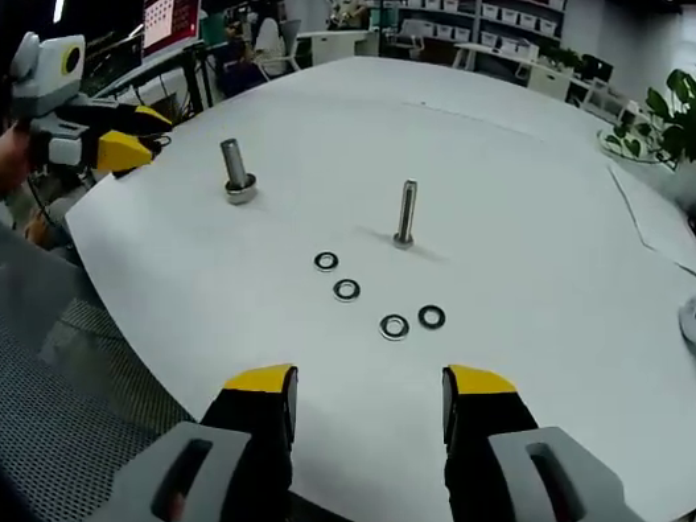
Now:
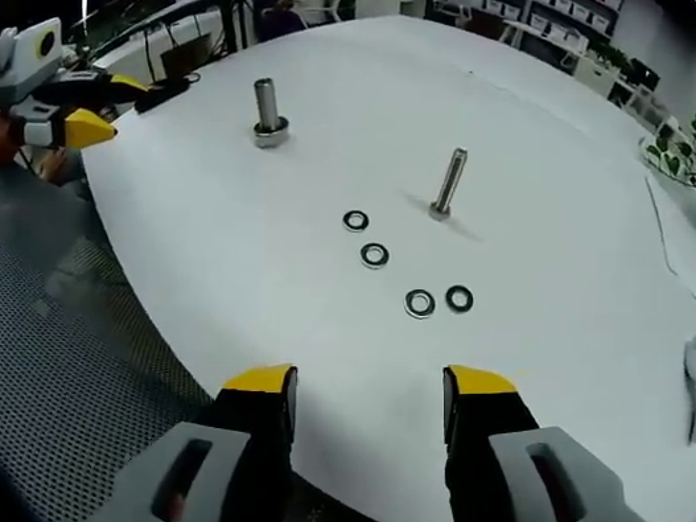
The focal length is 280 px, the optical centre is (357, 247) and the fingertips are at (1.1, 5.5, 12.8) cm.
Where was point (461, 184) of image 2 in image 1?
[416, 213]
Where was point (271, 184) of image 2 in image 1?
[245, 237]
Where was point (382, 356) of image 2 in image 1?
[364, 378]
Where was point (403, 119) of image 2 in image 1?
[360, 160]
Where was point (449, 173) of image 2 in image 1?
[404, 205]
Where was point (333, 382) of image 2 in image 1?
[323, 403]
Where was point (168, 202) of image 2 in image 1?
[152, 261]
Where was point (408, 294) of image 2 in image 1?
[382, 320]
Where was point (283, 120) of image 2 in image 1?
[251, 177]
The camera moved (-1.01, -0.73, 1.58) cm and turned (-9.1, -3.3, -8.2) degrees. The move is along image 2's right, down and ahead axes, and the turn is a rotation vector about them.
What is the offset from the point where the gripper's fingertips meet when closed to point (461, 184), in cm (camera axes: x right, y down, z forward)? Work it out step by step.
In image 1: (416, 213)
Lens distortion: too large to triangulate
Estimated depth ~ 23.5 cm
Right of the camera ~ 9.3 cm
Down from the camera ~ -5.6 cm
Offset = (right, down, depth) - fingertips = (9.3, -5.6, 23.5) - (1.1, 5.5, 12.8) = (8.2, -11.1, 10.7) cm
Between the fingers? no
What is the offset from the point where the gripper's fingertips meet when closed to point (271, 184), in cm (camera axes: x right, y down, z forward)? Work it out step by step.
In image 1: (245, 237)
Lens distortion: small
Corrected for the turn = (245, 237) rotated by (9.1, 3.3, 8.2) degrees = (267, 178)
Disparity in y = 178 - 184 = -6 px, too small to triangulate
Estimated depth ~ 22.7 cm
Right of the camera ~ -7.4 cm
Down from the camera ~ -5.4 cm
Offset = (right, down, depth) - fingertips = (-7.4, -5.4, 22.7) - (1.1, 5.5, 12.8) = (-8.5, -10.9, 9.9) cm
Between the fingers? no
